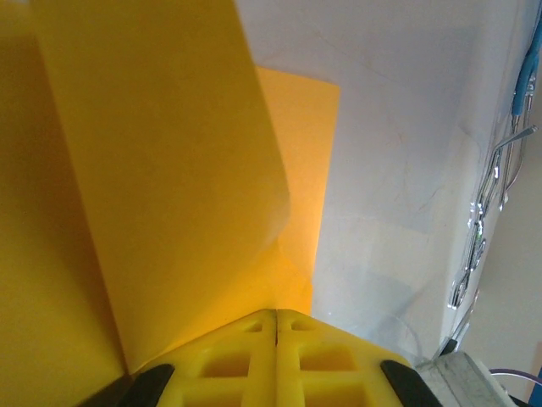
1. I'd like the distance from the camera to the bench located at (398, 127). Spell it out.
Five inches
2. Guess how far the spot at (220, 354) is from the lens. Spell it out.
Three inches
3. Give me the depth of the spot at (304, 375). Spell it out.
Two inches
